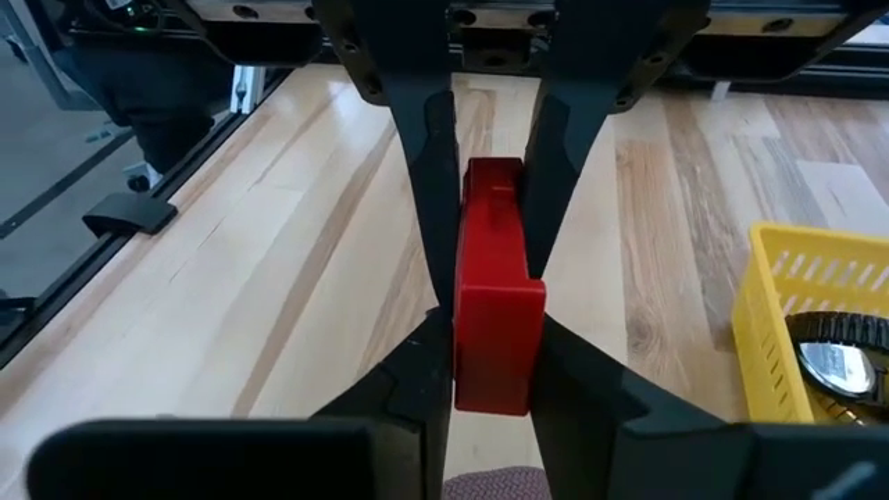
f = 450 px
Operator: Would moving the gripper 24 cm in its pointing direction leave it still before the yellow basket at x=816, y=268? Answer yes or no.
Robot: No.
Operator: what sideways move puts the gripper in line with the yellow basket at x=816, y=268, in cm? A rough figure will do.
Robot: 17 to the right
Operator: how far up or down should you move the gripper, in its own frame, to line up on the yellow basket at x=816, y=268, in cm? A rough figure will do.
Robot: 3 down
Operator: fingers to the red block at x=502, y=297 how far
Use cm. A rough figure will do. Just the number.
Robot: 3
